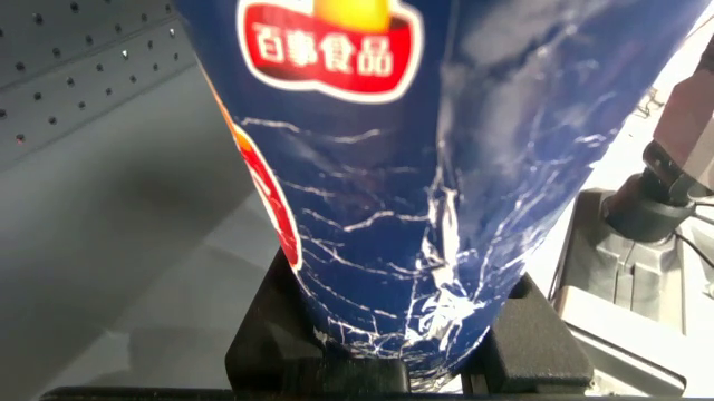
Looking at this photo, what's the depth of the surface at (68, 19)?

10.1 inches

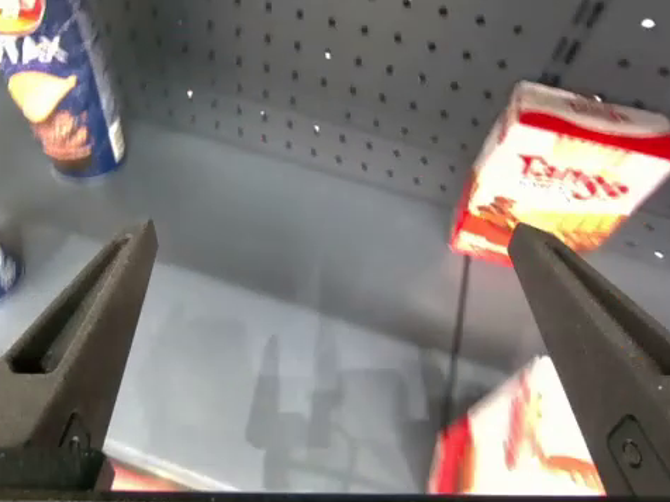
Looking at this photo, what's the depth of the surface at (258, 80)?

16.0 inches

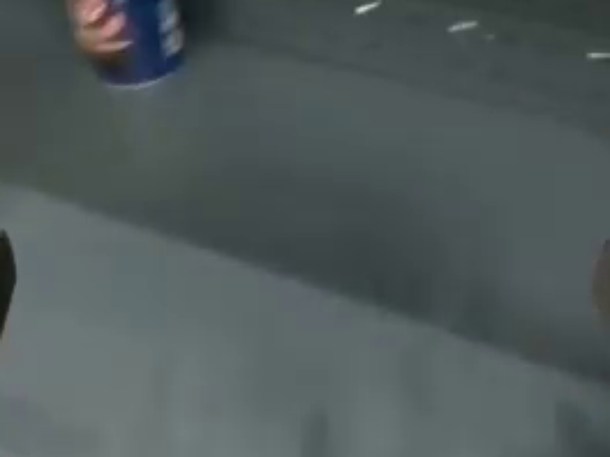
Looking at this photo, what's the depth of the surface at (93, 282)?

15.2 inches

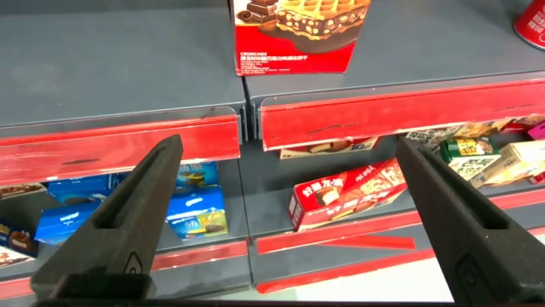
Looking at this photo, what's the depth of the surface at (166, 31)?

10.8 inches

